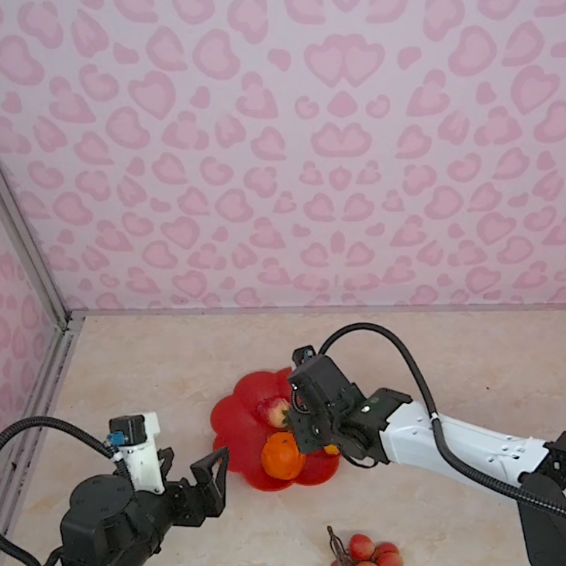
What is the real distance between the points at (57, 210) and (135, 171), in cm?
18.1
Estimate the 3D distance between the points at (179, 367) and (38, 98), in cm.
51.5
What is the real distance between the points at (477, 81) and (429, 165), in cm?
15.5
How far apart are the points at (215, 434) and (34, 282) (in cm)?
52.4
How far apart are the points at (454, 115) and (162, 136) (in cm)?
48.8
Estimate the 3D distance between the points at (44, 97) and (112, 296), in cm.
42.8
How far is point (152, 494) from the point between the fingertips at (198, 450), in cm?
11.2
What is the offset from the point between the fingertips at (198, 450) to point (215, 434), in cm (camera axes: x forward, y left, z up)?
24.3, 1.7, -1.0
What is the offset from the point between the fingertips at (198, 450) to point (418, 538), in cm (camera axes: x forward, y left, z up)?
16.9, -31.5, -16.5
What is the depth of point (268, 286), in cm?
122.8
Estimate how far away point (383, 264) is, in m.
1.185
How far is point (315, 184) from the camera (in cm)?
104.4
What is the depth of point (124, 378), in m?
1.127
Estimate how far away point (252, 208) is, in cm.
108.4
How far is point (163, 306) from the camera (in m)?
1.262
